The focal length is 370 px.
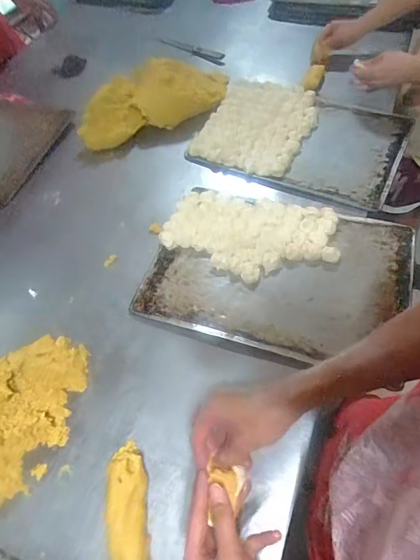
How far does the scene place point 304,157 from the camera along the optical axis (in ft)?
2.728

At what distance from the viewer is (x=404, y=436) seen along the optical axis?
29.9cm

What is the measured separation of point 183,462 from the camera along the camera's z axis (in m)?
0.519

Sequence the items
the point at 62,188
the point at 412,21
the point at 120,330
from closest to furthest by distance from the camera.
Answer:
the point at 120,330
the point at 62,188
the point at 412,21

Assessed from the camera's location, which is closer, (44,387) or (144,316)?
(44,387)

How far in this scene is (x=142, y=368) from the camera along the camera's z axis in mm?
597

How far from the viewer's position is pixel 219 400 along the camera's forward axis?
39.9 cm

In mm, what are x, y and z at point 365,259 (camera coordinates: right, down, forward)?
(281, -36, 665)

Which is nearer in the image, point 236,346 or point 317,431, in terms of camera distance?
point 317,431

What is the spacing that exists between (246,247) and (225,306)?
0.125 metres

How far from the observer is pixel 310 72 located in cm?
93.6

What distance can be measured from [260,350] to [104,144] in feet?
2.088

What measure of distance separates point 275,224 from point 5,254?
0.562m

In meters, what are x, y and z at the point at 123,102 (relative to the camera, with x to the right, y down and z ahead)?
(-0.209, -0.427, 0.885)

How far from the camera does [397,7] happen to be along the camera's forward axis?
99.7cm

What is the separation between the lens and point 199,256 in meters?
0.707

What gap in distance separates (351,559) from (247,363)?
11.08 inches

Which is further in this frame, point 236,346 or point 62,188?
point 62,188

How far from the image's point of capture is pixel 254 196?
30.54 inches

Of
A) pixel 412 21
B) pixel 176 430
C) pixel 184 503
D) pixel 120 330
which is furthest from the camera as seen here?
pixel 412 21

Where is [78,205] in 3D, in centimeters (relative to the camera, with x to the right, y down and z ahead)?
(-29.3, -16.6, 82.2)

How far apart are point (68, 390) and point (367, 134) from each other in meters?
0.829

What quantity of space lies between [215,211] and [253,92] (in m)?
0.401
